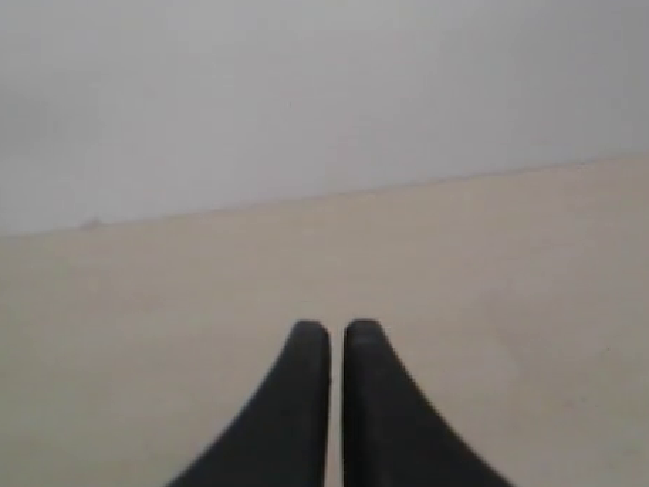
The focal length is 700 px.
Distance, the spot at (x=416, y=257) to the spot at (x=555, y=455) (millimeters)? Approximately 234 mm.
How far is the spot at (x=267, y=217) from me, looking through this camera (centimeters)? Approximately 70.0 cm.
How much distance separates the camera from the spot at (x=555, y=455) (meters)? Approximately 0.377 m.
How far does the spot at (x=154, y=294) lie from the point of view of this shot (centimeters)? Approximately 59.1 cm.
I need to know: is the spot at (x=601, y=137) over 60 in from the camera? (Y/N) N.
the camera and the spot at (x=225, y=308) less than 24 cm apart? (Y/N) N.
